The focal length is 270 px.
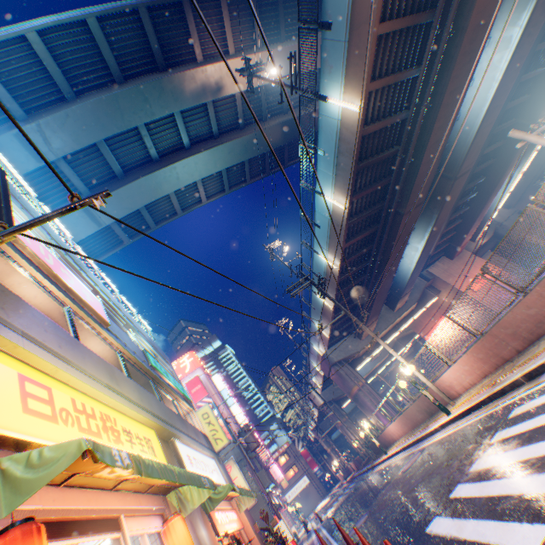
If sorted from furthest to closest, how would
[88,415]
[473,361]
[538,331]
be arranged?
1. [473,361]
2. [538,331]
3. [88,415]

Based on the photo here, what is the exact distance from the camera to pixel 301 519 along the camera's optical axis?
23.0 m

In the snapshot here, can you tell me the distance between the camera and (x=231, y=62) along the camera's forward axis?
65.3 feet

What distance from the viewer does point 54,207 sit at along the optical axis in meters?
19.8

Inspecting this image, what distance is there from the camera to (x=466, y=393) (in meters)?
11.1

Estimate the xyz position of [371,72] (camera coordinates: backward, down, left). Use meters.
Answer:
(-10.80, -7.92, -3.93)

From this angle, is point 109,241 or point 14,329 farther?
point 109,241

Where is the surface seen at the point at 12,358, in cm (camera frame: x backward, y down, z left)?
(-404, 128, 386)

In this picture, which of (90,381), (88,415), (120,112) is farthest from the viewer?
(120,112)

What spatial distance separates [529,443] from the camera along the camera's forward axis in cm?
434

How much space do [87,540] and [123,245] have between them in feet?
79.7

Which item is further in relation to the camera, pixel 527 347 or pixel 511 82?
pixel 511 82

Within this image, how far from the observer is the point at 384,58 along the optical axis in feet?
35.4

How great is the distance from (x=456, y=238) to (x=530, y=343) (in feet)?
93.7

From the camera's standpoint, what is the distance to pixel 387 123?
1265 centimetres

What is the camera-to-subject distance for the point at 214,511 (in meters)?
9.00

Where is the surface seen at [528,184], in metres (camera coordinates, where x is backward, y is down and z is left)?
(-41.41, -13.39, -38.88)

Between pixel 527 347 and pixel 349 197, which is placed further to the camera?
pixel 349 197

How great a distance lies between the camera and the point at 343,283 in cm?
2178

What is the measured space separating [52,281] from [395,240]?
710 inches

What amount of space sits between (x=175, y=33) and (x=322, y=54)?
1298cm

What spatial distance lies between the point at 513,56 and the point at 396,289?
19.6 metres

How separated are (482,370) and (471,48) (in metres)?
12.7
